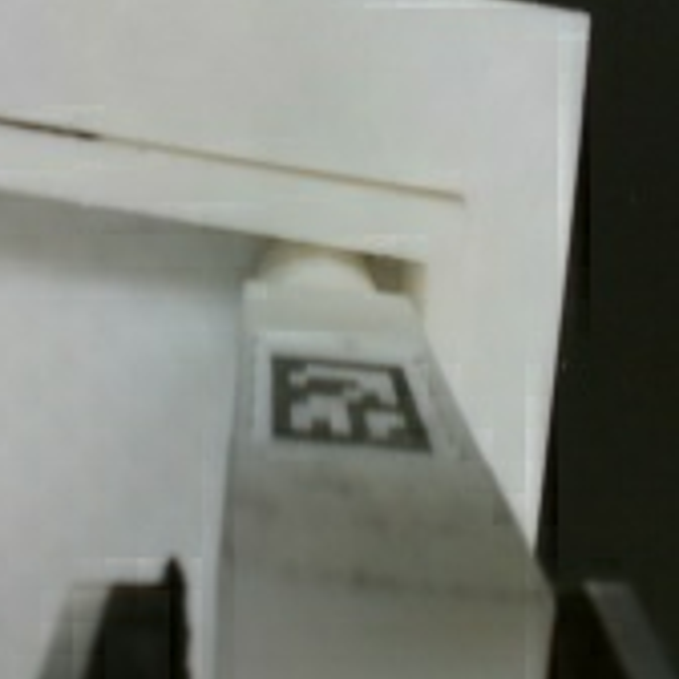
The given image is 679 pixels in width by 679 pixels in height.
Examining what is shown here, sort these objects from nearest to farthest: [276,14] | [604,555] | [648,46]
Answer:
[276,14] → [648,46] → [604,555]

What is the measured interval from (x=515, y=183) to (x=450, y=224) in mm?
13

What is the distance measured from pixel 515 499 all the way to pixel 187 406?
7.4cm

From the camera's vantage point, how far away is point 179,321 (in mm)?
147

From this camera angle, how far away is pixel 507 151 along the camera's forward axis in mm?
120

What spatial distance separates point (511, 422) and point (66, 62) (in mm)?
92

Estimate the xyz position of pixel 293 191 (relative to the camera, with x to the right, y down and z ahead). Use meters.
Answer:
(-0.009, -0.016, 0.118)

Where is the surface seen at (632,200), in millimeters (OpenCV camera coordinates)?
(68, -18, 153)

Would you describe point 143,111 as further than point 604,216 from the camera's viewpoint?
No

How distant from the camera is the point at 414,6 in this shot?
0.376ft

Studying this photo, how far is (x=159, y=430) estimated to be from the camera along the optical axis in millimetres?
151

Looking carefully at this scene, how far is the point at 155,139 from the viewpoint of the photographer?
0.375ft

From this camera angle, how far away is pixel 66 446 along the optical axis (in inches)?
5.90

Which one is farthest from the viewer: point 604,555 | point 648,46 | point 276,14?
point 604,555

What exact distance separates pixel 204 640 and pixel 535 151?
102 millimetres

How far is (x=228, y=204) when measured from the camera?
0.117 meters

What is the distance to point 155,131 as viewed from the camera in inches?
4.50

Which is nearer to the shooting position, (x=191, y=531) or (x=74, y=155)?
(x=74, y=155)

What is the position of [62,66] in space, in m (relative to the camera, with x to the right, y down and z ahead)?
(-0.049, -0.027, 0.111)

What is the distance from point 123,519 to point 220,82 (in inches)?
2.83

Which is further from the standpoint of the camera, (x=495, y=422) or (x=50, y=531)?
(x=50, y=531)

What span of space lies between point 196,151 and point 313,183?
22mm

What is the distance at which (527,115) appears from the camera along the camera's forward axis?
12.0 centimetres
